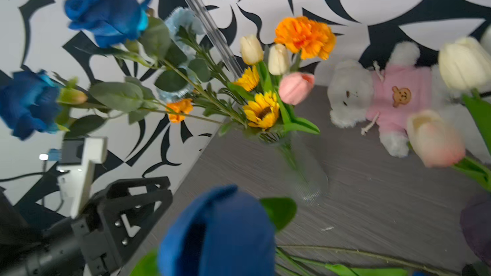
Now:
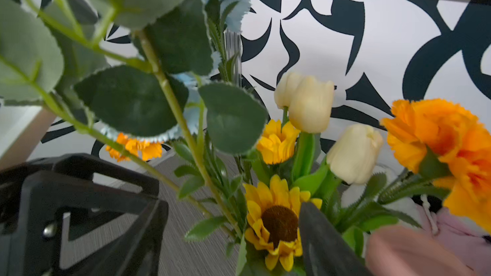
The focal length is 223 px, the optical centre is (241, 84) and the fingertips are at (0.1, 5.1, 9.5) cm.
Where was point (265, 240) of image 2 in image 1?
[259, 122]
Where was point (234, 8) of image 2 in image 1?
[192, 26]
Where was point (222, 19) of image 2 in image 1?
[190, 32]
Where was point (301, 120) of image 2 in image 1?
[248, 59]
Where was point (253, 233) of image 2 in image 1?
[254, 123]
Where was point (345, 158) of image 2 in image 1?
[272, 64]
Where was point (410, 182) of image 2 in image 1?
[297, 58]
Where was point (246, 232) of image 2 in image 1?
[248, 123]
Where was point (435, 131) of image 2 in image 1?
[287, 32]
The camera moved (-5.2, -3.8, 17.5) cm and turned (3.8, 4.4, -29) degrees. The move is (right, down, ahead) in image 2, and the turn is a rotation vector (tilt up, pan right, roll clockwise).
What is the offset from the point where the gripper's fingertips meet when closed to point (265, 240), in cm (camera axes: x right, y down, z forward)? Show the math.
In image 1: (259, 122)
Lens distortion: small
With the camera's turn undone = (259, 122) rotated by (-3.8, -4.4, 29) degrees = (218, 137)
Shift in y = 137 − 240 = -103 px
Pixels from centre = 137 − 84 = 53 px
Depth = (focal length × move down − pixels from centre × move ahead) ÷ shift = (223 × (-3.8) − 53 × 17.5) ÷ (-103) = (-847.4 − 927.5) ÷ (-103) = -1774.9 ÷ (-103) = 17.2 cm
Right of the camera ≈ 1.9 cm
Down from the camera ≈ 11.2 cm
Offset = (right, down, depth) − fingertips = (1.9, 11.2, 17.2) − (0.1, 5.1, 9.5) = (1.8, 6.1, 7.7) cm
Between the fingers? no
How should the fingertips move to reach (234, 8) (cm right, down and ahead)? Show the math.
In image 1: (192, 26)
Lens distortion: small, but non-square pixels can throw off triangulation
Depth by eye ≈ 17.5 cm
Right of the camera ≈ -0.5 cm
Down from the camera ≈ -5.6 cm
Offset = (right, down, depth) − fingertips = (-0.5, -5.6, 17.5) − (0.1, 5.1, 9.5) = (-0.6, -10.7, 8.0) cm
Between the fingers? no
